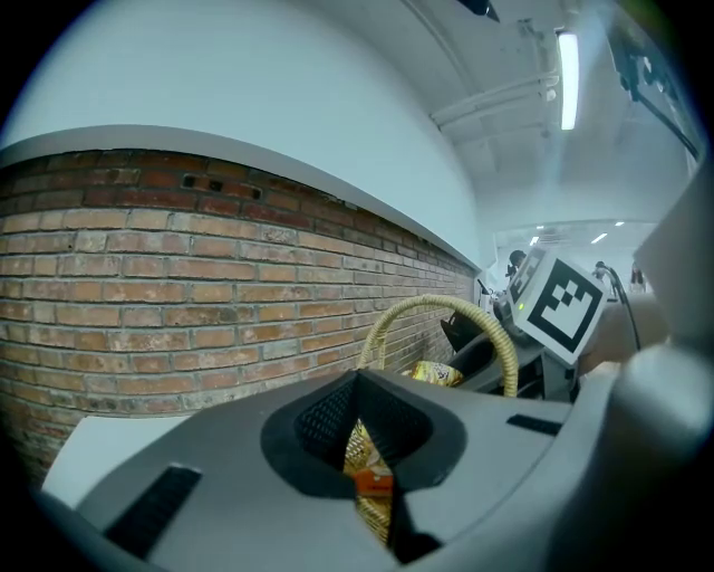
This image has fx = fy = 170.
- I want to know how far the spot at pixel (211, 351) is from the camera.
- 34.6cm
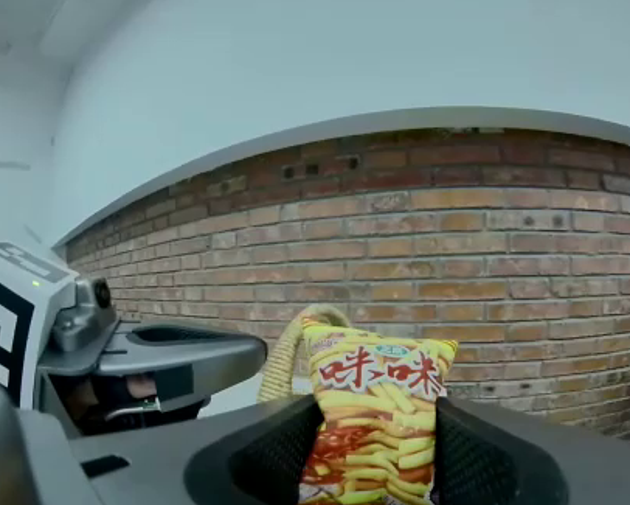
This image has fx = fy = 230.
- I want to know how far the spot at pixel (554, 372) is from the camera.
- 37.5cm
